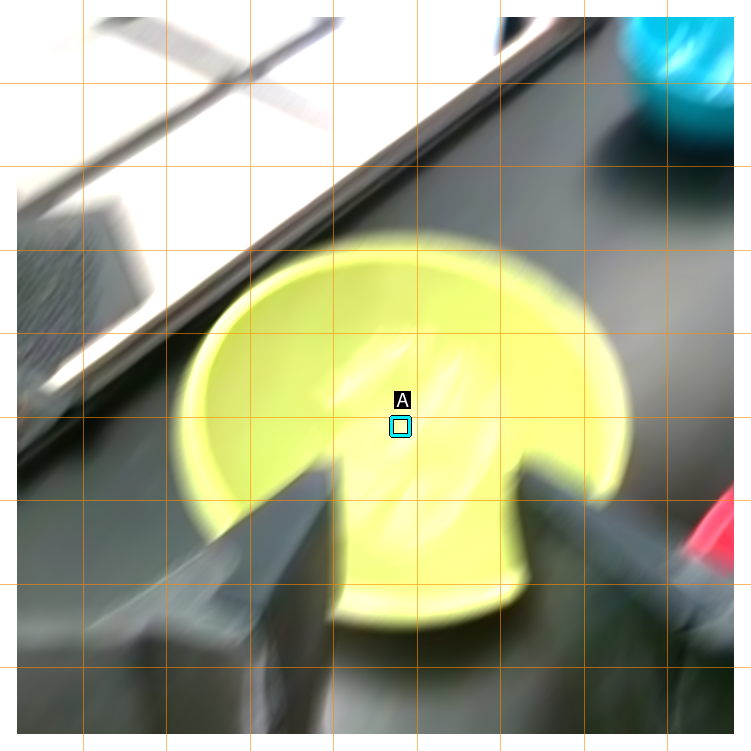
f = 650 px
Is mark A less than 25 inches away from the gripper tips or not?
yes

